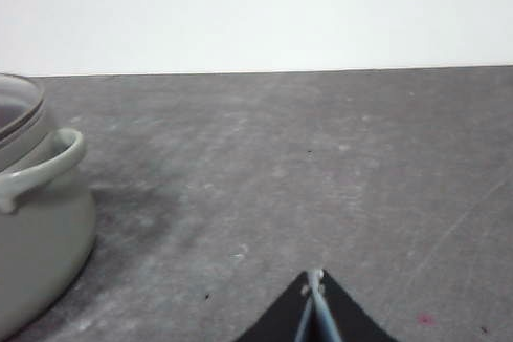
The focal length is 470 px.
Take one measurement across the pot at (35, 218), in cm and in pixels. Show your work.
True span ≈ 18.0 cm
Edges: (32, 82), (32, 317)
Span in the image = 317 − 82 = 235 px
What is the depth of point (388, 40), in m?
0.743
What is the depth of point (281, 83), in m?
0.751
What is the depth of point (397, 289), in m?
0.343
